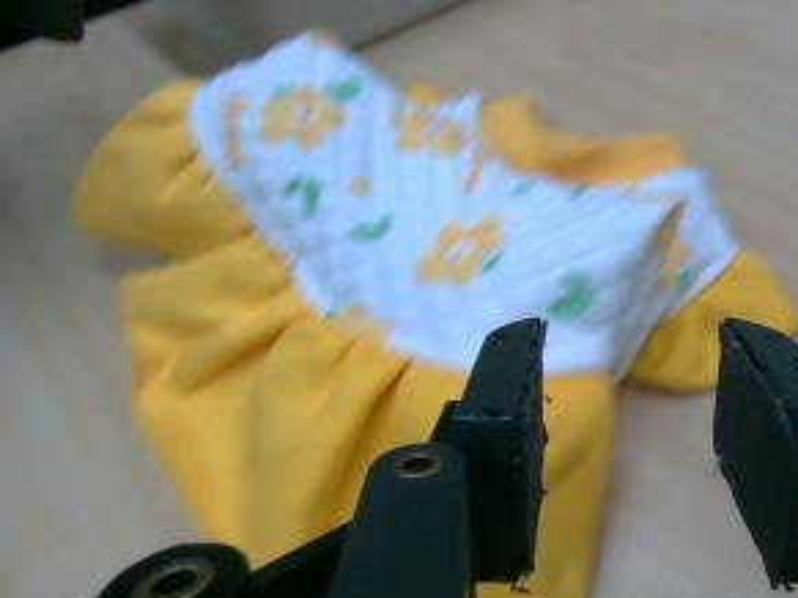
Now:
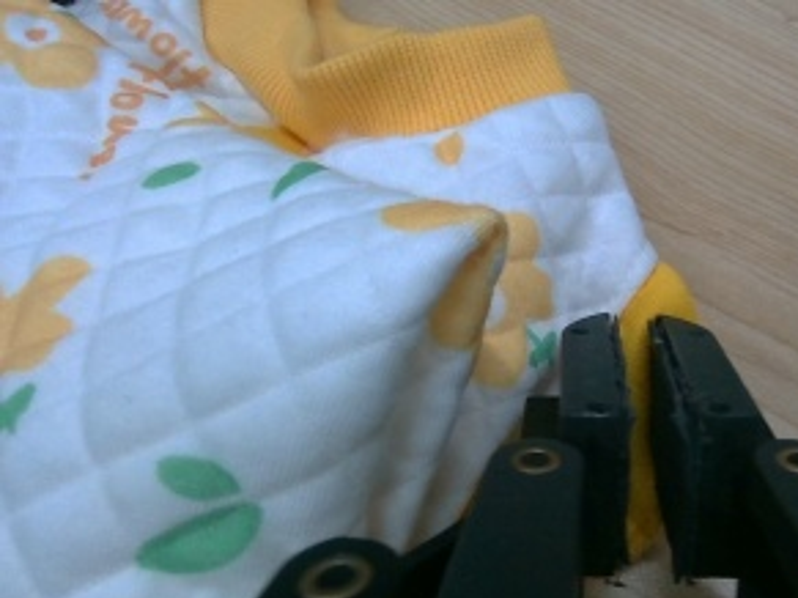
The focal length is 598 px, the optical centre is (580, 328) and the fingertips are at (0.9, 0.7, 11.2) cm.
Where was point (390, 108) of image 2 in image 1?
[599, 171]
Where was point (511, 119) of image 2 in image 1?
[661, 179]
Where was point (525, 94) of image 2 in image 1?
[664, 166]
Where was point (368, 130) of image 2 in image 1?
[583, 182]
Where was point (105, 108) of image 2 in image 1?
[464, 168]
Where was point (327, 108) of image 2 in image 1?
[567, 169]
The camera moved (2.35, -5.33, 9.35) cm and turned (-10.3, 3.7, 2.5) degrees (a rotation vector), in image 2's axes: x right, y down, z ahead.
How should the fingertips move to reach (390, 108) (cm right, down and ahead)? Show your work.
In image 1: (599, 171)
Lens distortion: small
Without the rotation = (599, 171) rotated by (10.3, -3.7, -2.5) degrees = (550, 49)
Parallax in x = 550 - 390 = 160 px
Pixels from centre = 550 - 580 = -30 px
Depth = (focal length × move right - pixels from centre × move ahead) / parallax = (598 × 2.35 - (-30) × 9.35) / 160 = (1405.3 - (-280.5)) / 160 = 1685.8 / 160 = 10.5 cm
Right of the camera = (x - centre x) × depth / focal length = (390 - 580) × 10.5 / 598 = -3.3 cm
Down from the camera = (y - centre y) × depth / focal length = (108 - 328) × 10.5 / 598 = -3.9 cm
From the fingertips = (right, down, depth) - fingertips = (-3.3, -3.9, 10.5) - (0.9, 0.7, 11.2) = (-4.2, -4.6, -0.7) cm
Between the fingers? no
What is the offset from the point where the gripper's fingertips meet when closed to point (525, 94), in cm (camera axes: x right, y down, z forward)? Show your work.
In image 1: (664, 166)
Lens distortion: small
Without the rotation = (664, 166) rotated by (10.3, -3.7, -2.5) degrees = (619, 42)
Parallax in x = 619 - 525 = 94 px
Pixels from centre = 619 - 580 = 39 px
Depth = (focal length × move right - pixels from centre × move ahead) / parallax = (598 × 2.35 - 39 × 9.35) / 94 = (1405.3 - 364.65) / 94 = 1040.65 / 94 = 11.1 cm
Right of the camera = (x - centre x) × depth / focal length = (525 - 580) × 11.1 / 598 = -1.0 cm
Down from the camera = (y - centre y) × depth / focal length = (94 - 328) × 11.1 / 598 = -4.3 cm
From the fingertips = (right, down, depth) - fingertips = (-1.0, -4.3, 11.1) - (0.9, 0.7, 11.2) = (-1.9, -5.0, -0.1) cm
Between the fingers? no
